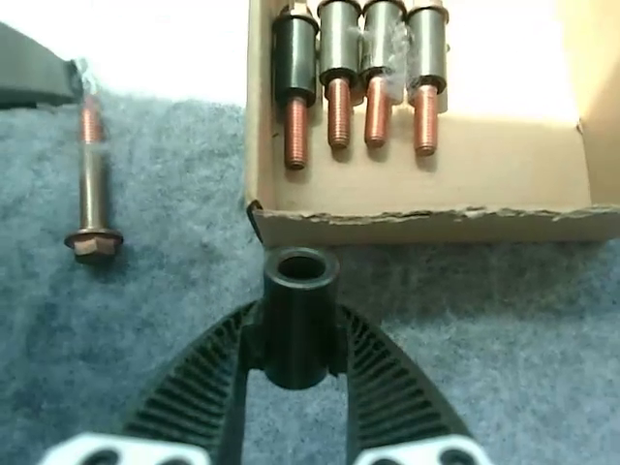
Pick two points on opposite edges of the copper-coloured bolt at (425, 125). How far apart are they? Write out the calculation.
Physical span ~ 3.0 cm
Edges: (425, 85), (425, 155)
Span in the image = 155 - 85 = 70 px
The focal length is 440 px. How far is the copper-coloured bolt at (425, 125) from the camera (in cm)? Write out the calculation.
Distance from the camera = focal length * physical span / span in the image = 440 * 3.0 / 70 = 18.9 cm
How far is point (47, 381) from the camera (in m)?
0.161
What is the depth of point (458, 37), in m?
0.211
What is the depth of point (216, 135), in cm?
19.2
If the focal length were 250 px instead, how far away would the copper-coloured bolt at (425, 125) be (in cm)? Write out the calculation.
Distance from the camera = focal length * physical span / span in the image = 250 * 3.0 / 70 = 10.7 cm
